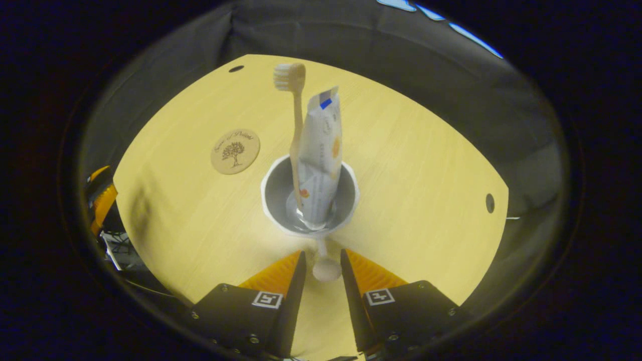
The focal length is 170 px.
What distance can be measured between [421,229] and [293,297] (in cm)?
24.1

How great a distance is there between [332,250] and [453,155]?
36.7 cm

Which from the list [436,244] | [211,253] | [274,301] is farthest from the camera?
[436,244]

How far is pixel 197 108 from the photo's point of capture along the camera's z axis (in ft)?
0.961

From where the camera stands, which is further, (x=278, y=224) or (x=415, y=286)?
(x=278, y=224)

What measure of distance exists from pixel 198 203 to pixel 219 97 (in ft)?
1.063

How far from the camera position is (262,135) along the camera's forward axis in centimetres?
27.0

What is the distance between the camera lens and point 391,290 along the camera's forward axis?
66mm

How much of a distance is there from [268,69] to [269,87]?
13.8cm

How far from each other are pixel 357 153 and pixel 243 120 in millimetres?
241

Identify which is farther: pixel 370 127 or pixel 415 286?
pixel 370 127

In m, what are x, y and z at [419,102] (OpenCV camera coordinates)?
(0.315, -0.302, 0.388)

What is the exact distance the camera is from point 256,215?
22.3cm

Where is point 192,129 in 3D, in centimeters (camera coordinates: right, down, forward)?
(-30.8, -15.0, 26.9)

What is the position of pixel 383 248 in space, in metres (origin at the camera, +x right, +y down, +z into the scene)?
(0.093, 0.111, 0.214)

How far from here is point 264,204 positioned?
4.92 inches

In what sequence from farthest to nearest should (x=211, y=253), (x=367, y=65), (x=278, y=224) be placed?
(x=367, y=65) > (x=211, y=253) > (x=278, y=224)

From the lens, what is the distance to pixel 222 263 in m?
0.190

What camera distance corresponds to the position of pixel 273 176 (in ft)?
0.468

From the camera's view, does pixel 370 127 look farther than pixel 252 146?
Yes

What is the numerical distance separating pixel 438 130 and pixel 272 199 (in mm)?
426

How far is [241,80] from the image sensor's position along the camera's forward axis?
0.333 metres

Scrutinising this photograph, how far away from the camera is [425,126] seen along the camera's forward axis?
31.3cm
